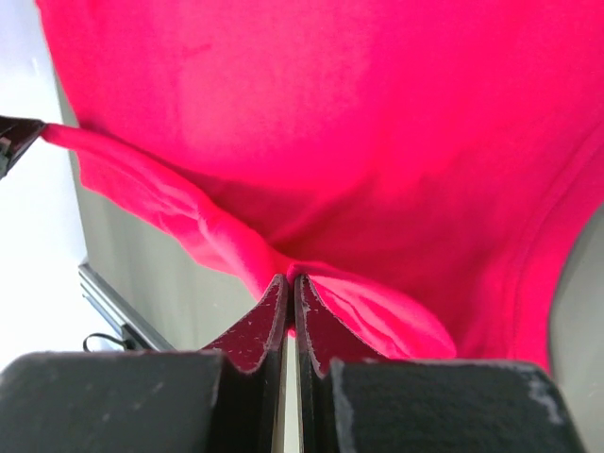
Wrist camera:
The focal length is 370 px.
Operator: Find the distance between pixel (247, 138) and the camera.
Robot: 30.7 cm
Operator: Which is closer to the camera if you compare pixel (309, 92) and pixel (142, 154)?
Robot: Pixel (309, 92)
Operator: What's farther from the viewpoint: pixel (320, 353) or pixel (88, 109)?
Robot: Pixel (88, 109)
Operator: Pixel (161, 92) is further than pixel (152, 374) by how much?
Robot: 34.0 cm
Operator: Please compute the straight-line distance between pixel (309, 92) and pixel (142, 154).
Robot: 27.0 cm
